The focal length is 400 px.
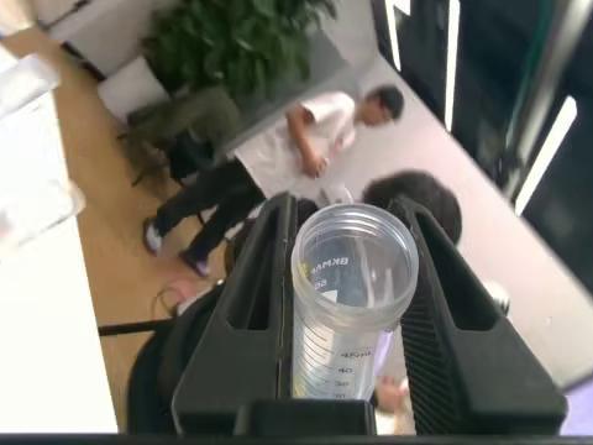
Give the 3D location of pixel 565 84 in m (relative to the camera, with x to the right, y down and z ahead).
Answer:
(2.248, -1.151, 3.249)

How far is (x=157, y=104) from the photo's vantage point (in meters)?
2.887

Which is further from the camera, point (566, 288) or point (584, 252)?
point (584, 252)

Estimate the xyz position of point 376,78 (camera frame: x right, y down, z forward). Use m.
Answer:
(0.808, -1.449, 4.026)

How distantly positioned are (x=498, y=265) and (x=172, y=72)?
265.7 cm

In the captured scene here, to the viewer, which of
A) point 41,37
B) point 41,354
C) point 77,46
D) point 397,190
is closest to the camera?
point 41,354

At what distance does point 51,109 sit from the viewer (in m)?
0.594

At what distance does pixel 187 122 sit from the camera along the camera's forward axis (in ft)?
8.733

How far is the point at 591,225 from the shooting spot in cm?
372.8

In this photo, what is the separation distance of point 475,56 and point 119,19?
124.82 inches

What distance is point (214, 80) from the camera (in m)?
2.746

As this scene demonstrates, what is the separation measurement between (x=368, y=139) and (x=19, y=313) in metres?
3.478

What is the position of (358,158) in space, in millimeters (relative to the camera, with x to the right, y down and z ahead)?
(560, -564, 3562)

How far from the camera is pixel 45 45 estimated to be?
8.100 feet

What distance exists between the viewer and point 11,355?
0.320 meters

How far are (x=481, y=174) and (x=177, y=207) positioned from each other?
7.603 feet

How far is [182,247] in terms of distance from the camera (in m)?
2.673

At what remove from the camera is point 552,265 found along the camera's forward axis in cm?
270.0

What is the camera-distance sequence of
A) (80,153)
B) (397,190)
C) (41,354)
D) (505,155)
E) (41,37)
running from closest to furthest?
(41,354)
(397,190)
(80,153)
(41,37)
(505,155)

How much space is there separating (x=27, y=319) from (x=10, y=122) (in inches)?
10.53

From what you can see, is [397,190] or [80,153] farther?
[80,153]

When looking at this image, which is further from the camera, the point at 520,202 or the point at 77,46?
the point at 520,202

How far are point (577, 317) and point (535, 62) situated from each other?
2.040 m
